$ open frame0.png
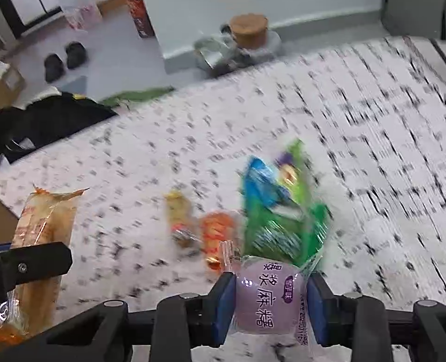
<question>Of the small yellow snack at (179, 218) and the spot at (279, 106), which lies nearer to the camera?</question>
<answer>Going with the small yellow snack at (179, 218).</answer>
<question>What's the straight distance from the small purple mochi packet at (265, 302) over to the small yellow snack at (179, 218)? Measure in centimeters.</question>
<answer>Estimated: 16.1 cm.</answer>
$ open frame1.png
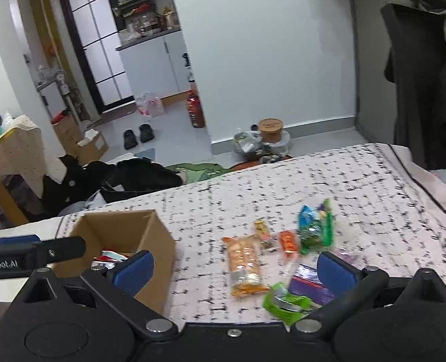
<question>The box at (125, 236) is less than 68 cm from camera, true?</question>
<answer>Yes.</answer>
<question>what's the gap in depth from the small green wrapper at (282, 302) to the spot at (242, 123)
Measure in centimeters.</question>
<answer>It's 122.7 cm farther away.</answer>
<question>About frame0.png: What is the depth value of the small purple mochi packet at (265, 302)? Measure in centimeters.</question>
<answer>The depth is 12.2 cm.</answer>
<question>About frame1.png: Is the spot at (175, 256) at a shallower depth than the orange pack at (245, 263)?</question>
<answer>No.</answer>
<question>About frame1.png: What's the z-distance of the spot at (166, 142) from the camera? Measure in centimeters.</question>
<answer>That's 184.7 cm.</answer>
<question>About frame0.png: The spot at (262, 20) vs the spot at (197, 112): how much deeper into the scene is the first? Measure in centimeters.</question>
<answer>76.5 cm.</answer>
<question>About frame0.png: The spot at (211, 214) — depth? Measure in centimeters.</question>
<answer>I'd say 26.7 cm.</answer>
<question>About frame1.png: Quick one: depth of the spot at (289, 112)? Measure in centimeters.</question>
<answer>Approximately 144.4 cm.</answer>
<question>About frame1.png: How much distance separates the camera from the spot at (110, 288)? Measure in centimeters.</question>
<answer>7.2 cm or so.</answer>
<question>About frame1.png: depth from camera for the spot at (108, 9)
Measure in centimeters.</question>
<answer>About 226.8 cm from the camera.</answer>
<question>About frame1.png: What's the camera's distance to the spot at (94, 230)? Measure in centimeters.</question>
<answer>Roughly 41.1 cm.</answer>
